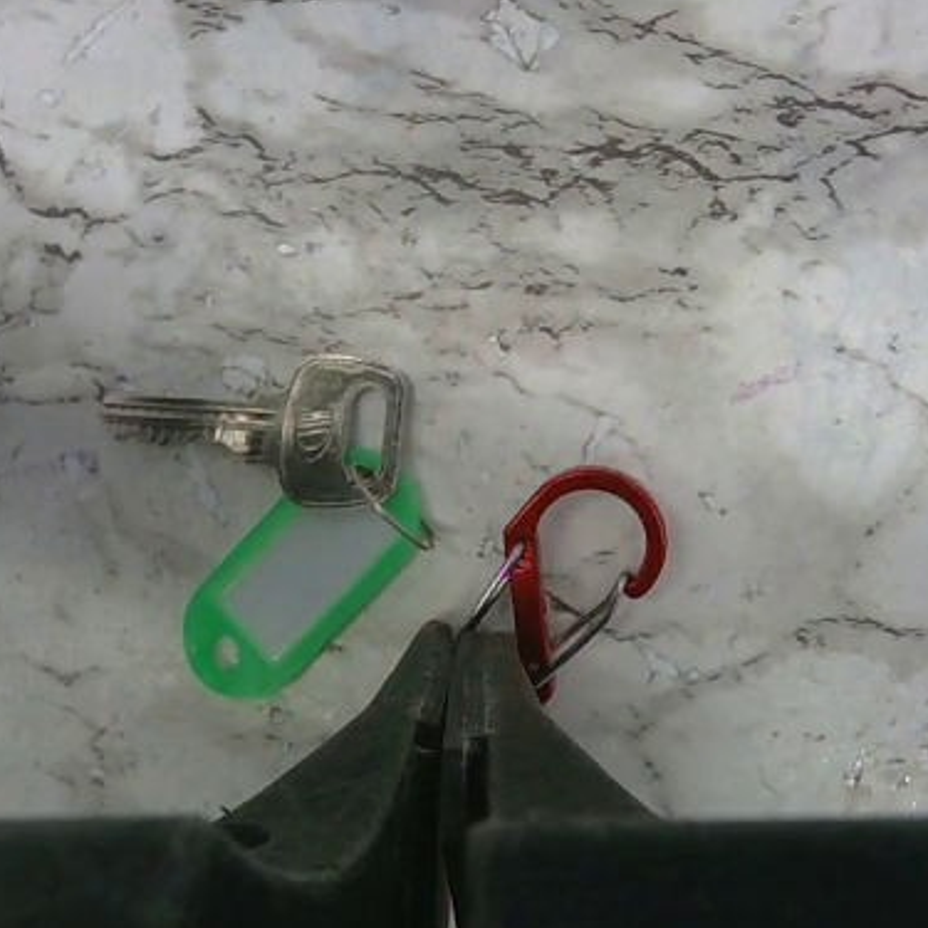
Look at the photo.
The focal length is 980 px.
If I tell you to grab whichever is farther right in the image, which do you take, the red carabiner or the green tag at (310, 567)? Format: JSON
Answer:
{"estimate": "the red carabiner"}
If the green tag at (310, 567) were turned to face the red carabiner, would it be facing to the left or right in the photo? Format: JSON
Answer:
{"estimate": "right"}
